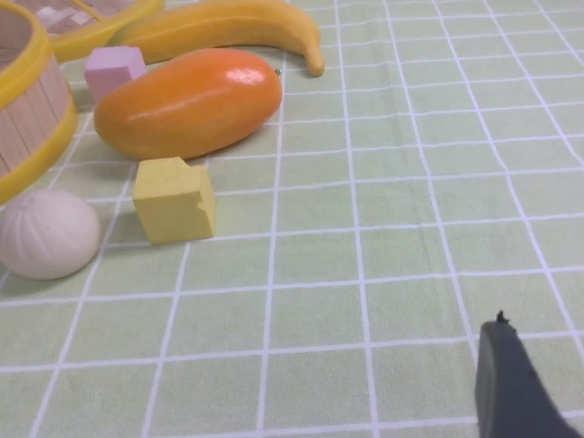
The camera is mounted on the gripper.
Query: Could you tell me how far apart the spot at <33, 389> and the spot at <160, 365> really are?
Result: 5.7 centimeters
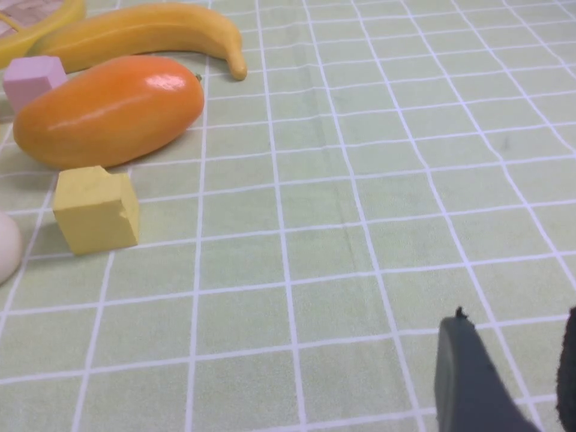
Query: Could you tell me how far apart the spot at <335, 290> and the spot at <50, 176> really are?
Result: 21.3 centimeters
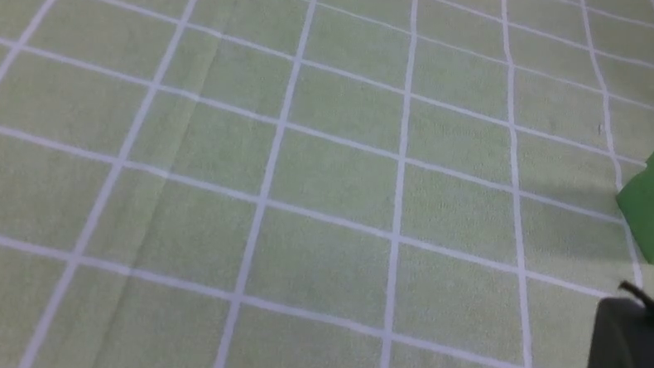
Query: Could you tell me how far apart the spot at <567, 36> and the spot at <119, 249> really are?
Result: 25.8 centimeters
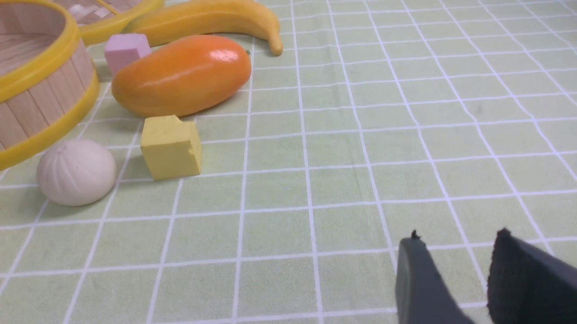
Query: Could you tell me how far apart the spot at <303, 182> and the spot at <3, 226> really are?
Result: 21.4 centimeters
